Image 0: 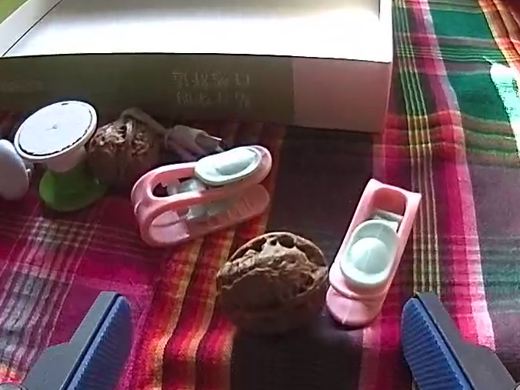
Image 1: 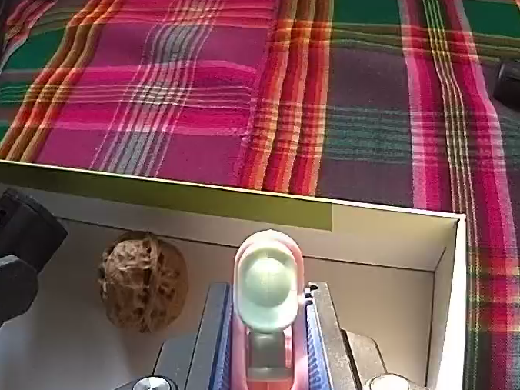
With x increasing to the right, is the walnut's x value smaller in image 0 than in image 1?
no

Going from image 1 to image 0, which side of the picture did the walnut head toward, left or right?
right

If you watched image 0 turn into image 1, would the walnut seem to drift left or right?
left

